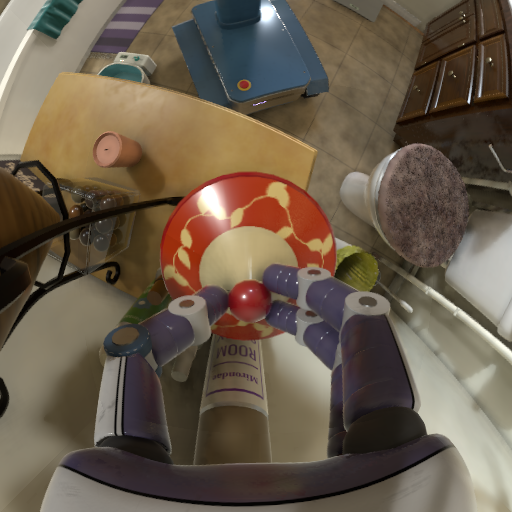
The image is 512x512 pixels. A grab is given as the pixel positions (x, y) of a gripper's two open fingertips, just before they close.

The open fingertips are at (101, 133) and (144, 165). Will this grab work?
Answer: Yes

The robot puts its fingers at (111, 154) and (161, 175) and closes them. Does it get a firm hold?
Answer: No

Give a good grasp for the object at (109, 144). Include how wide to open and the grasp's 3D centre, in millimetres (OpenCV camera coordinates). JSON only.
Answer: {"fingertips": [[113, 175], [126, 127]], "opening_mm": 67, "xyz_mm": [-179, -136, 236]}

